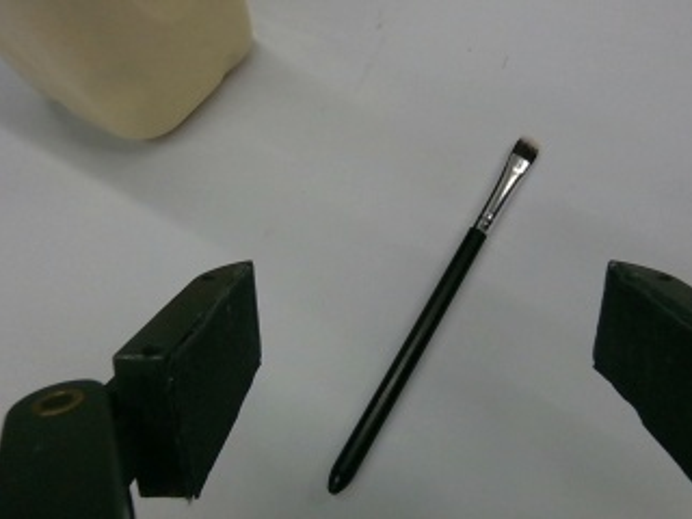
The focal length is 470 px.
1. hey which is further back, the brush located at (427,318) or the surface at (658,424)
the brush located at (427,318)
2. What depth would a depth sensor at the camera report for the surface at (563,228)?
177 mm
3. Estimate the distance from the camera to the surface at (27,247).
190 mm
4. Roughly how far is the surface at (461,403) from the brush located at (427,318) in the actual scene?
31 mm
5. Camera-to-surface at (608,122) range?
196 mm
